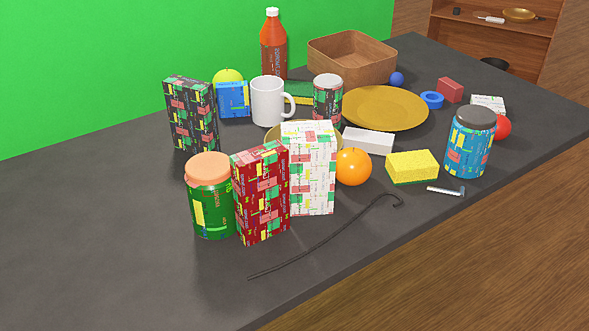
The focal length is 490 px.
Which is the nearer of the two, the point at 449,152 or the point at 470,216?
the point at 449,152

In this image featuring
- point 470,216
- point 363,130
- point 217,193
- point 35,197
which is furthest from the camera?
point 470,216

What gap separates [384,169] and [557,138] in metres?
0.419

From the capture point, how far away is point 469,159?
948 mm

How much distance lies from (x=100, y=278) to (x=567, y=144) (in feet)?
3.291

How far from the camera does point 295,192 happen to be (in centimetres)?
86.6

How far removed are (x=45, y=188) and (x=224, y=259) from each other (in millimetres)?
421

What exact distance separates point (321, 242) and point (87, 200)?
0.460 meters

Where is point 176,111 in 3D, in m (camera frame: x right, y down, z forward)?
(-0.244, -0.111, 1.008)

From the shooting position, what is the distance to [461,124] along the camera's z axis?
925 mm

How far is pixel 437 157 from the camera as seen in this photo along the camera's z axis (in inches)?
41.00

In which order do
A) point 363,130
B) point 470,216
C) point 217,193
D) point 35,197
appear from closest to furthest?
point 217,193
point 35,197
point 363,130
point 470,216

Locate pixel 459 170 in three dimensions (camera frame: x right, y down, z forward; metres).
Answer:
(0.328, 0.010, 0.971)

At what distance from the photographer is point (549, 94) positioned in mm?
1254

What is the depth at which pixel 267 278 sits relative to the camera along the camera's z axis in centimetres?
78.7

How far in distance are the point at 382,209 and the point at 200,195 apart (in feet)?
1.130

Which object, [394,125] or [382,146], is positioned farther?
[394,125]

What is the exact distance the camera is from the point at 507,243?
191.5 cm

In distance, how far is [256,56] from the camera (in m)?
1.421

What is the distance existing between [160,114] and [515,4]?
1881mm

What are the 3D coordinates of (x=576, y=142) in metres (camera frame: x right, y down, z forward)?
(0.645, -0.053, 1.118)

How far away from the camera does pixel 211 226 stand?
2.711ft

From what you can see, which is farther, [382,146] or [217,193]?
[382,146]
